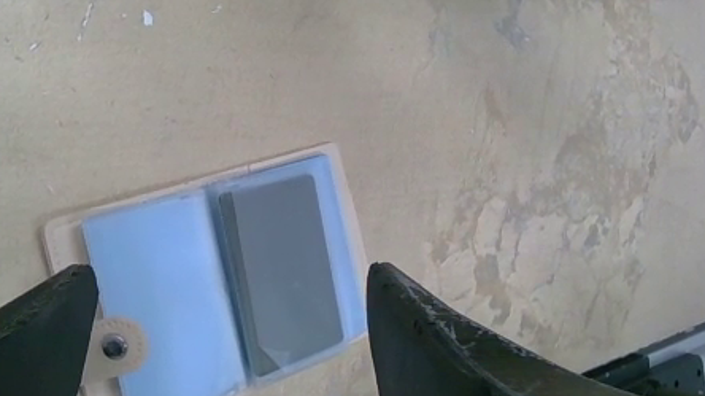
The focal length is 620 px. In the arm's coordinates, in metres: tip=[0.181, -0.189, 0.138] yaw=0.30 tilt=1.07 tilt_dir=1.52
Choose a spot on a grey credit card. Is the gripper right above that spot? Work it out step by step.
Grey credit card: at (278, 256)
Going straight down, the gripper lands at: (76, 270)
Offset right in the picture ≈ 0.093 m
Offset up in the picture ≈ 0.006 m
Picture right, in the arm's axes = (cos(yaw), sin(yaw)) = (cos(0.30), sin(0.30)) = (0.955, 0.296)
Picture up, in the arm's axes = (-sin(yaw), cos(yaw)) = (-0.296, 0.955)
Move = offset right × picture right + offset up × picture up = 0.093 × (0.955, 0.296) + 0.006 × (-0.296, 0.955) = (0.087, 0.033) m
Goal = tip + move = (0.181, -0.189) + (0.087, 0.033) = (0.268, -0.156) m
Distance to move = √(0.087² + 0.033²) = 0.093 m
Lined up (within 0.02 m)? 0.093 ≥ 0.02, so no
